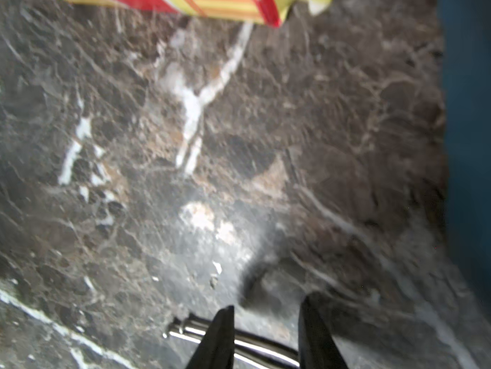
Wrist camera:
Q1. Estimate the straight-line distance from the gripper tips to the nails at 258,349. A rough figure will do.
A1. 0.02 meters

